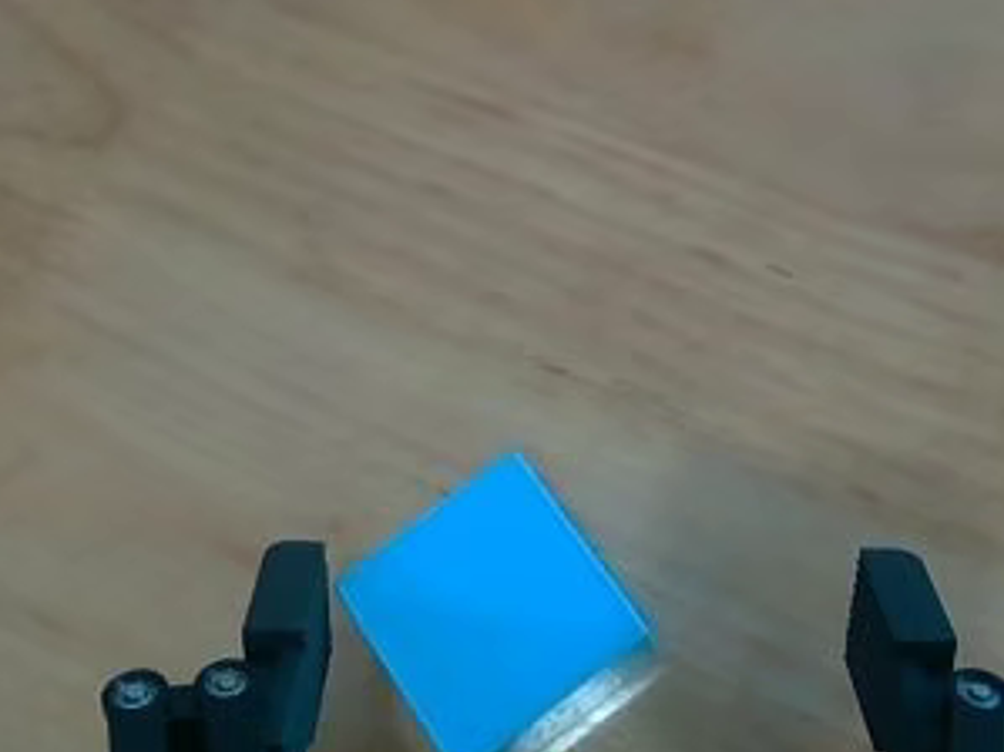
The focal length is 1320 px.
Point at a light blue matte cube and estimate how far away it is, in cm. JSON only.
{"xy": [491, 609], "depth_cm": 17.0}
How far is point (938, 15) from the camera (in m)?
0.23
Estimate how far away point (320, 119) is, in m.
0.24
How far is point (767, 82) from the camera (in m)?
0.23
